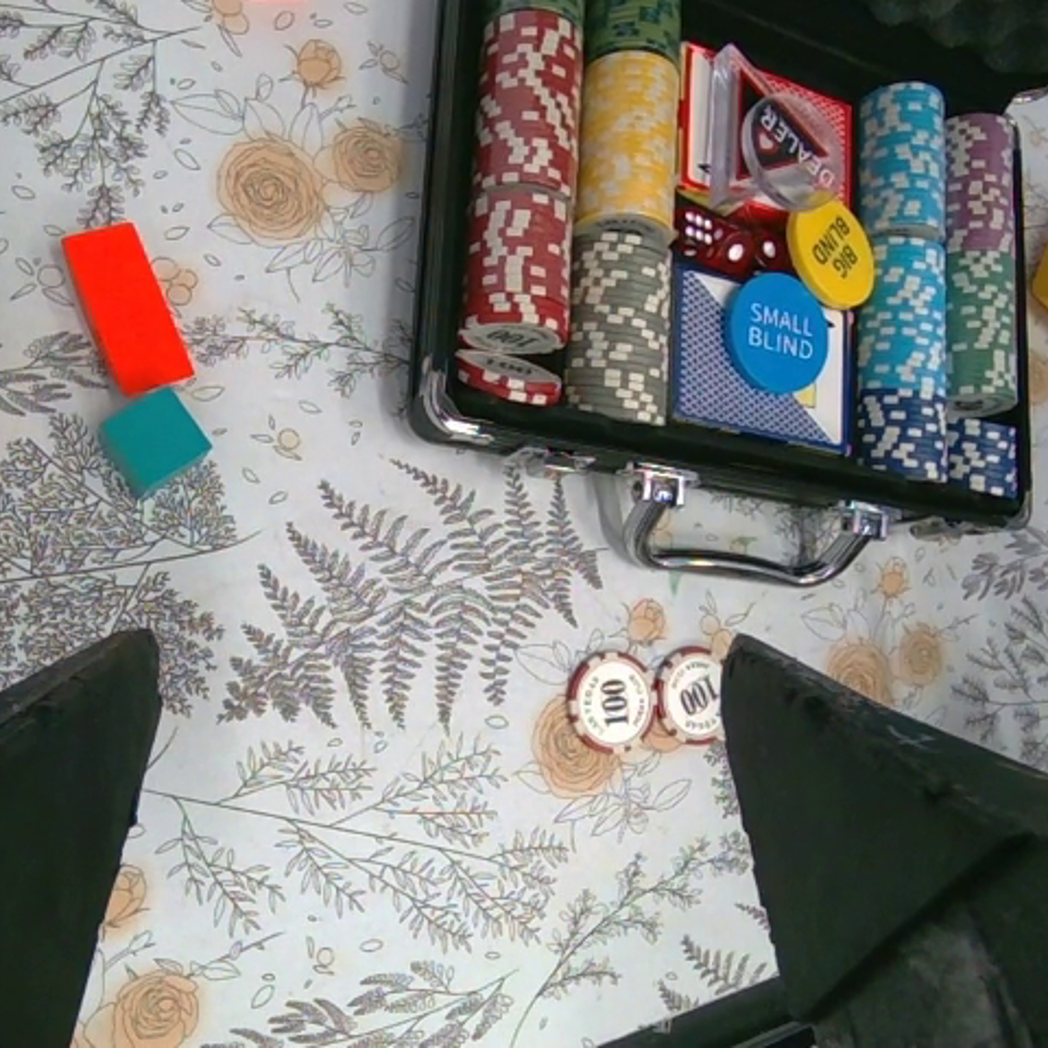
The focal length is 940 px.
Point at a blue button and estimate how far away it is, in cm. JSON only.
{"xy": [778, 317], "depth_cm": 38.2}
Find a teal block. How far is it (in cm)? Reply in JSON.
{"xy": [153, 442], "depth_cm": 29.3}
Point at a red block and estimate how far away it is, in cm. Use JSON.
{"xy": [110, 267], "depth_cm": 30.1}
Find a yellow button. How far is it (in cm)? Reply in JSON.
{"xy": [830, 249], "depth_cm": 39.4}
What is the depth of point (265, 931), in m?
0.313
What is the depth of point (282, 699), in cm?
32.4
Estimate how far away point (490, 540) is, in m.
0.361
